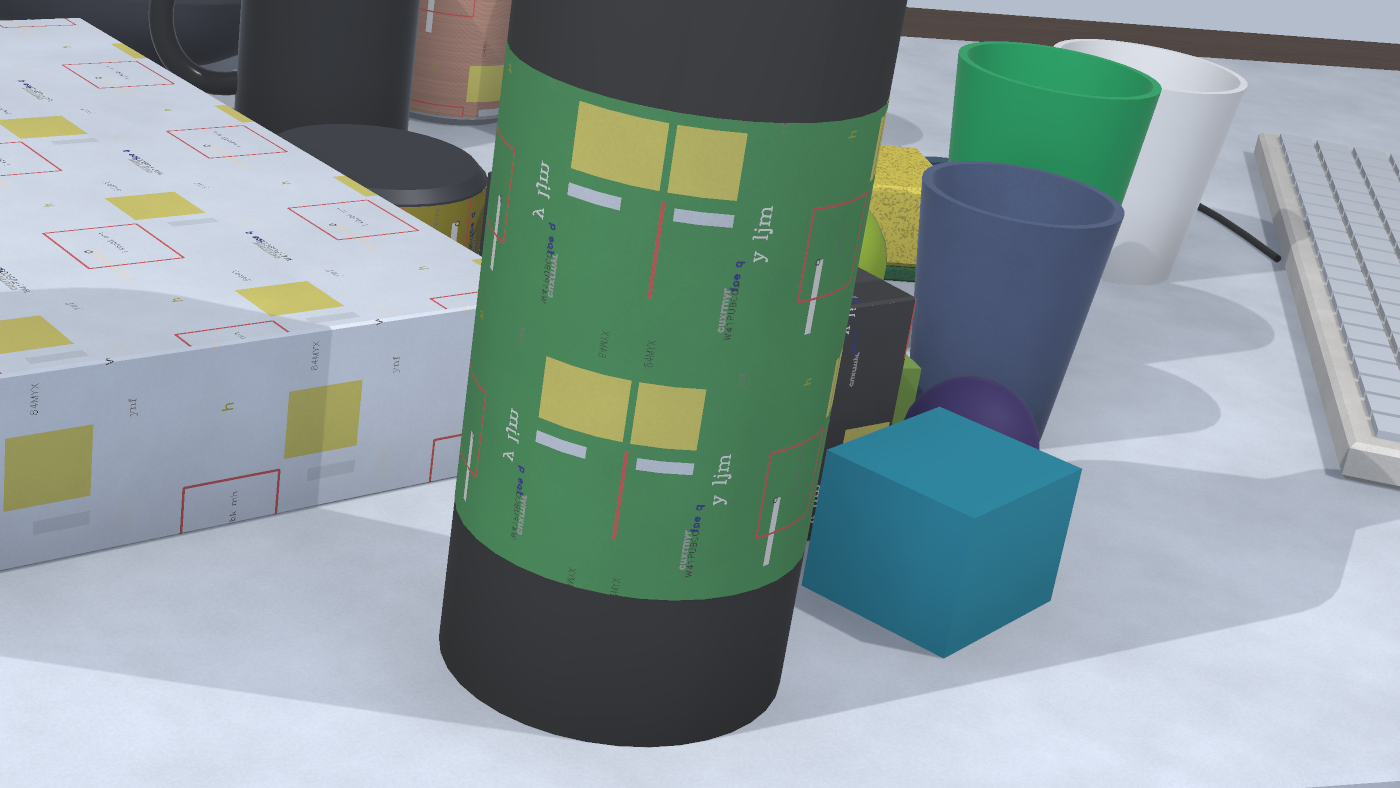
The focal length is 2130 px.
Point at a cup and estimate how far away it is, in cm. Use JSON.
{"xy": [1006, 275], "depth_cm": 67.1}
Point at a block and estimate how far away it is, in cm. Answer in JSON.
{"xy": [939, 529], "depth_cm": 56.0}
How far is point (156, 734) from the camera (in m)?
0.481
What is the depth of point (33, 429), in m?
0.527
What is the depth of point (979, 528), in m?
0.557
